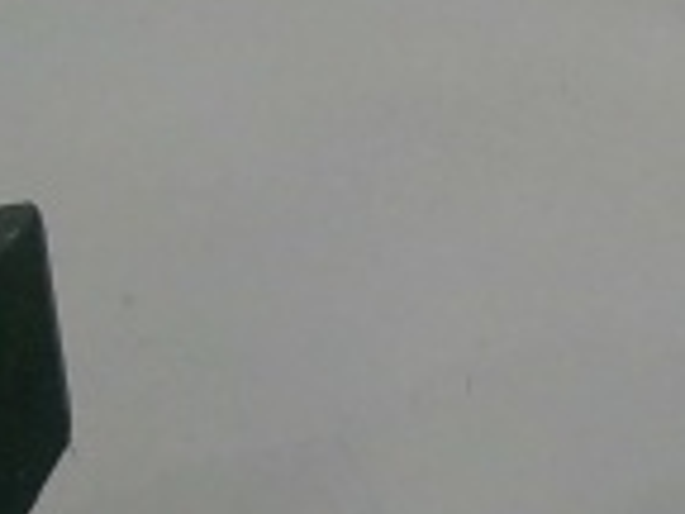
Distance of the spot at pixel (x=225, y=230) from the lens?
206 millimetres.
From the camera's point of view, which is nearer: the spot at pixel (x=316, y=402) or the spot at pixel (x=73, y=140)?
The spot at pixel (x=316, y=402).
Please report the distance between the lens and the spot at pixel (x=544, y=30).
257 millimetres.
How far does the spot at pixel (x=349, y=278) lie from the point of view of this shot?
194 millimetres.
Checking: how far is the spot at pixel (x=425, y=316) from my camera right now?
185 millimetres.
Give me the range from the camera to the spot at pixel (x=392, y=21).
264 millimetres.
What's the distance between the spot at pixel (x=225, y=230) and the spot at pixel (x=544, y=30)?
103 millimetres.
